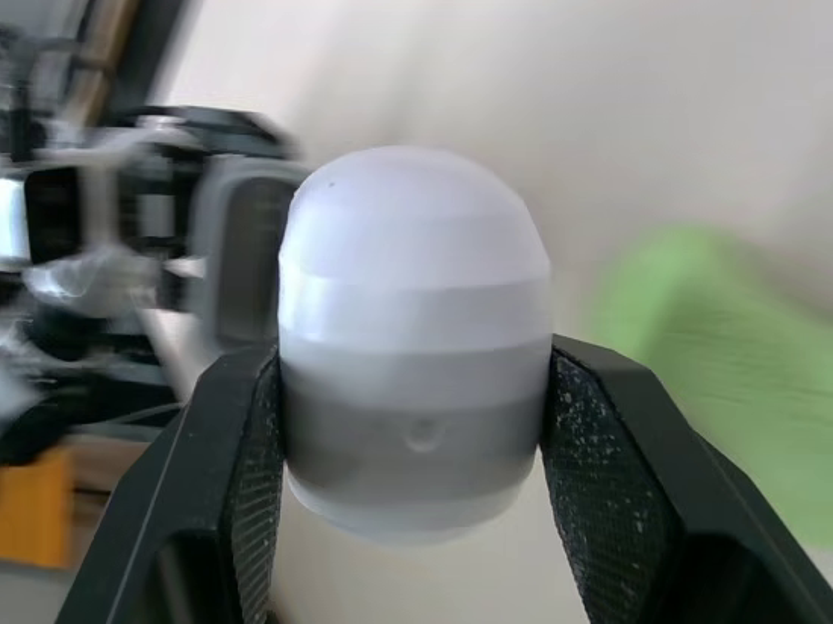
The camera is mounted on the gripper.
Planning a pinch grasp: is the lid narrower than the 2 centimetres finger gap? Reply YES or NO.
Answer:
NO
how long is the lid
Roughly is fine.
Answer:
6 centimetres
